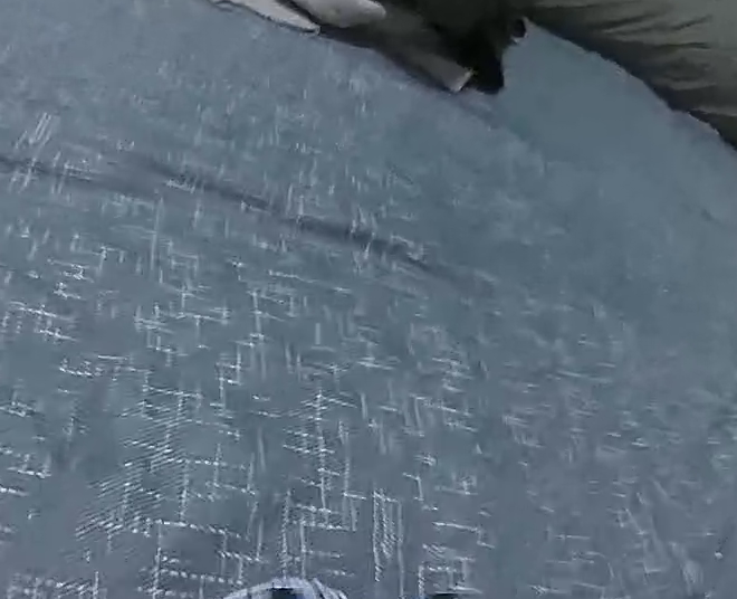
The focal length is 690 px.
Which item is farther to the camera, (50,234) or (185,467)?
(50,234)

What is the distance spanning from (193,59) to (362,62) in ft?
0.465

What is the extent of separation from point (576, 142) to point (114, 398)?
0.481m

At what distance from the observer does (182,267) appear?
0.233 metres

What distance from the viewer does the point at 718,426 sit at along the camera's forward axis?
0.345 m

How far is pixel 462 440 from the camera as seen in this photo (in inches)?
9.40

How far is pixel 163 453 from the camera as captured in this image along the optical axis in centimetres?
17.9

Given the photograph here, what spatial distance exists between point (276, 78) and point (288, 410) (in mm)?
229

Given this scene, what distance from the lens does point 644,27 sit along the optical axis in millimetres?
809

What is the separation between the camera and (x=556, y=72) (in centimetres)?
70.8

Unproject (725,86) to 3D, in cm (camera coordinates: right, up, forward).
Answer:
(49.9, 32.3, 85.7)

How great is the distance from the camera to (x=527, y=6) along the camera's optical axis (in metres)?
0.791

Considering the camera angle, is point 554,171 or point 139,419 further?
point 554,171

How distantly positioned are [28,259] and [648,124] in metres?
0.711

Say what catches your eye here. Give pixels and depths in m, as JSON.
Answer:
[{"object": "grey pillows", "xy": [671, 1], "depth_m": 0.803}]

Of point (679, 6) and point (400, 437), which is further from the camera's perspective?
point (679, 6)

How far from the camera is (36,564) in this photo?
142 mm

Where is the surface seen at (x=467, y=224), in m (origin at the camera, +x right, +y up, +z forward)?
(0.051, 0.040, 0.357)
